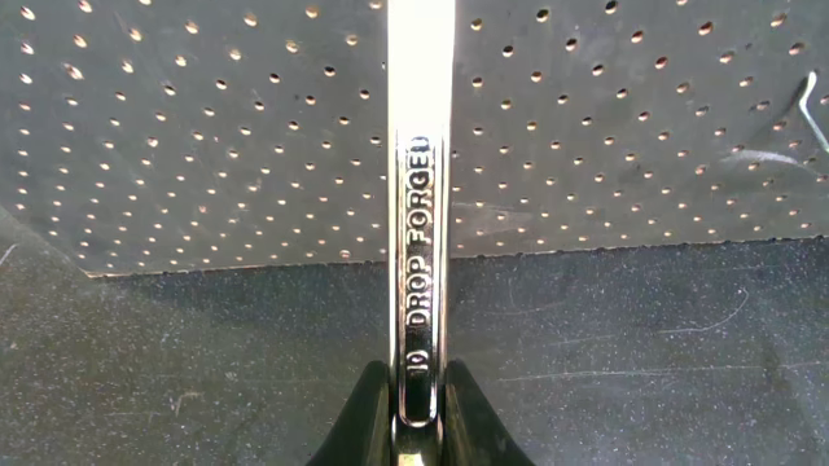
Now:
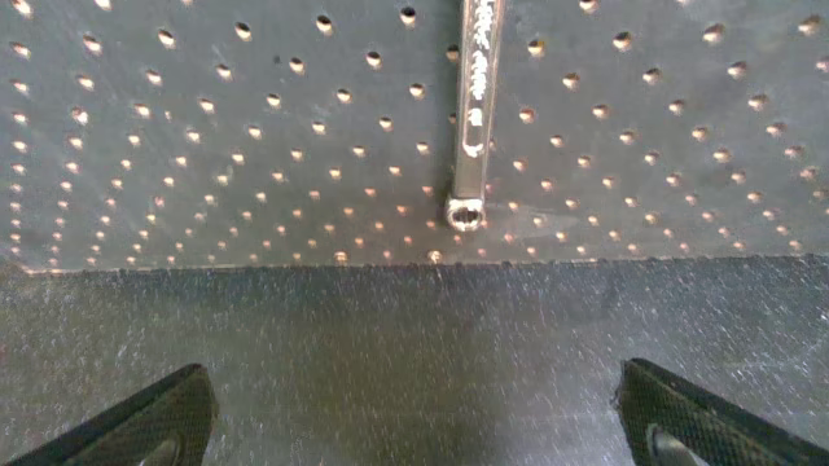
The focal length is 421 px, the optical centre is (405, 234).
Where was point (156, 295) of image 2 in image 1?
[192, 293]
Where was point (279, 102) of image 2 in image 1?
[297, 128]
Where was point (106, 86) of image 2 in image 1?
[175, 119]
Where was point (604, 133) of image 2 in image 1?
[538, 144]
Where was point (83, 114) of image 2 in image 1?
[155, 141]
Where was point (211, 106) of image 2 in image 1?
[249, 132]
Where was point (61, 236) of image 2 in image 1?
[120, 242]
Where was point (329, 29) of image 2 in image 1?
[333, 75]
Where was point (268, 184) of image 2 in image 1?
[288, 192]
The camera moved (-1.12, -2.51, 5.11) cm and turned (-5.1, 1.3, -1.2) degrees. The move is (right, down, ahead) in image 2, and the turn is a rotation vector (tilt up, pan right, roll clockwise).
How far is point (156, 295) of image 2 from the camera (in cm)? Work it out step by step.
Match in image 1: (192, 293)
Lens distortion: small
Corrected for the turn = (192, 293) rotated by (5.1, -1.3, 1.2) degrees = (181, 251)
Shift in y = 251 - 295 = -44 px
Pixels from centre = 251 - 234 = 17 px
Depth = (focal length * move down - pixels from centre * move ahead) / shift = (421 * (-2.51) - 17 * 5.11) / (-44) = (-1056.71 - 86.87) / (-44) = -1143.58 / (-44) = 26.0 cm
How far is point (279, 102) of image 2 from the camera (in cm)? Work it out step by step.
Match in image 1: (297, 128)
Lens distortion: small
Corrected for the turn = (297, 128) rotated by (5.1, -1.3, 1.2) degrees = (286, 84)
Shift in y = 84 - 102 = -18 px
Pixels from centre = 84 - 234 = -150 px
Depth = (focal length * move down - pixels from centre * move ahead) / shift = (421 * (-2.51) - (-150) * 5.11) / (-18) = (-1056.71 - (-766.5)) / (-18) = -290.21 / (-18) = 16.1 cm
